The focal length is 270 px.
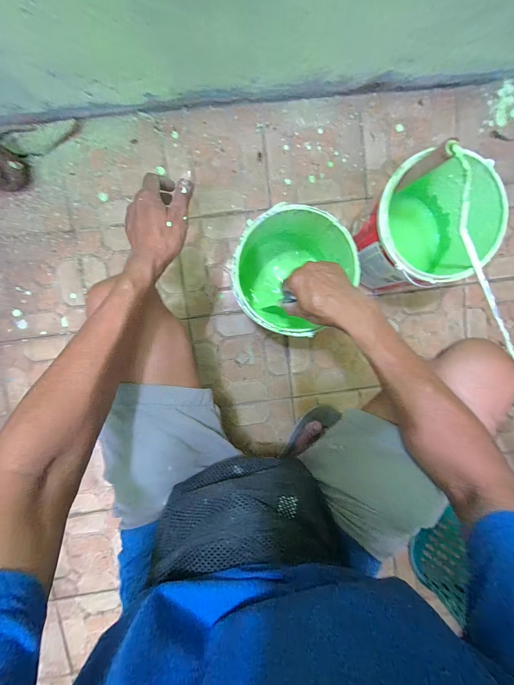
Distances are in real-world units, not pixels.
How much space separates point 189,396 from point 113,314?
14.8 centimetres

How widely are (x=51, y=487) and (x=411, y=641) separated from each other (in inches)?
12.95

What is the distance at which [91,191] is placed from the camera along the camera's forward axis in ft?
1.753

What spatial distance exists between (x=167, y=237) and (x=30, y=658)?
32.7 centimetres

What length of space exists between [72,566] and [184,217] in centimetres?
80.0

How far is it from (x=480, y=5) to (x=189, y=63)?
469 mm

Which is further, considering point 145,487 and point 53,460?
point 145,487

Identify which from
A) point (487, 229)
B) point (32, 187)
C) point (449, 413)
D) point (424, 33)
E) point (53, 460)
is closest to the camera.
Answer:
point (53, 460)

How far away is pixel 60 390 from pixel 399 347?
324 millimetres

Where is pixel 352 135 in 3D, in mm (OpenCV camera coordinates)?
(193, -419, 544)

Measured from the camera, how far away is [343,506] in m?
0.349

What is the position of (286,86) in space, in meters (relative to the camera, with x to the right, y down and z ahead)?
(0.055, -0.481, 0.506)

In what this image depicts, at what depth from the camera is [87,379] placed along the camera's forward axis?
0.230 m

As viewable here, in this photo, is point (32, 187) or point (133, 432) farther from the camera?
point (32, 187)

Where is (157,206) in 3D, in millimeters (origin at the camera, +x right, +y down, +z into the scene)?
(-114, -155, 307)

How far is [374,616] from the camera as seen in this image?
255 mm

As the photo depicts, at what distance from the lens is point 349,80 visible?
1.630ft

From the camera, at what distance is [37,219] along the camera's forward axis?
20.93 inches

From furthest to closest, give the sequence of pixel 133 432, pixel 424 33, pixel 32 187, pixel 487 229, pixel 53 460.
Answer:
pixel 32 187
pixel 424 33
pixel 487 229
pixel 133 432
pixel 53 460

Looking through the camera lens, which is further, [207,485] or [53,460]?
[207,485]

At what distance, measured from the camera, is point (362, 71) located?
0.484 metres

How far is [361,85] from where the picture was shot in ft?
1.640

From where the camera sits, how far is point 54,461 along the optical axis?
20.7 centimetres
